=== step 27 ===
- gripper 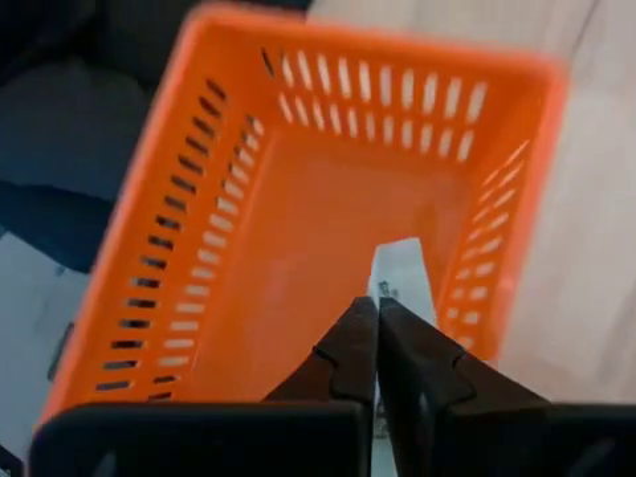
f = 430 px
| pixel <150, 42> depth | 0.426 m |
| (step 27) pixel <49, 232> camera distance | 0.480 m |
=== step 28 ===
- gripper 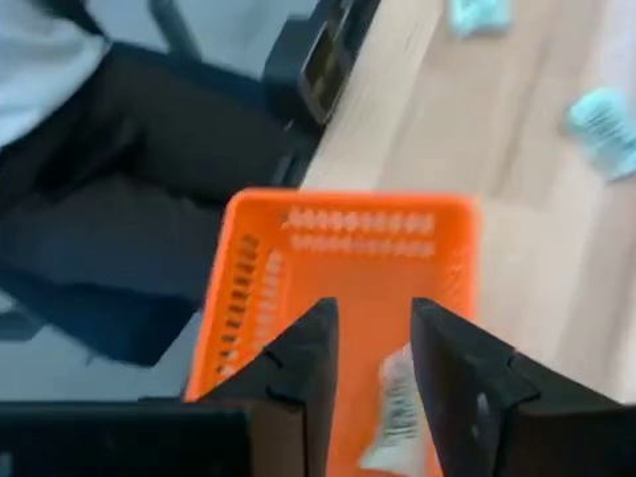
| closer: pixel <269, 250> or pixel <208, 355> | pixel <208, 355> |
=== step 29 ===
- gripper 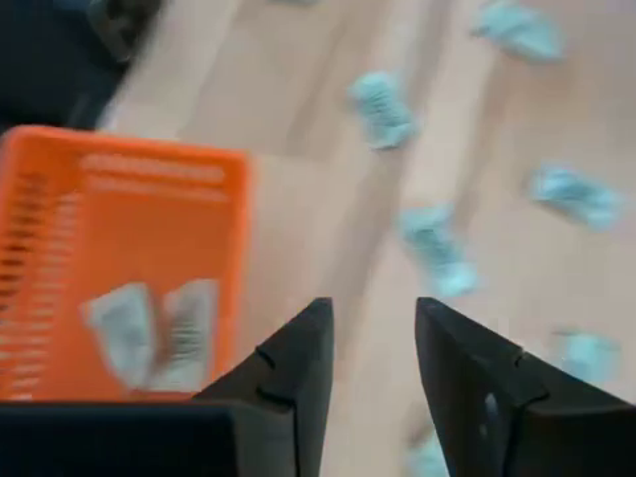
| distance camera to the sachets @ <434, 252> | 0.254 m |
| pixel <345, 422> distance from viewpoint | 0.231 m |
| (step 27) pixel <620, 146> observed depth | 0.141 m |
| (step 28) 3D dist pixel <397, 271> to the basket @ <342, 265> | 0.030 m |
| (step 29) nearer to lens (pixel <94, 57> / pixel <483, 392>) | pixel <483, 392> |
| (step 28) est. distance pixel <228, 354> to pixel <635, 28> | 0.280 m |
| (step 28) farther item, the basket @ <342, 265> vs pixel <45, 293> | pixel <45, 293> |
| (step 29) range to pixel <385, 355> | 0.240 m |
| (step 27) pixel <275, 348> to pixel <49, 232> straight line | 0.428 m |
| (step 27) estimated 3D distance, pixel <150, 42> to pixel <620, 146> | 0.421 m |
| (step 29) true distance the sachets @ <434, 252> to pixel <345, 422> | 0.110 m |
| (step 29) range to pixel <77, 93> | 0.263 m |
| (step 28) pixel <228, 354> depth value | 0.193 m |
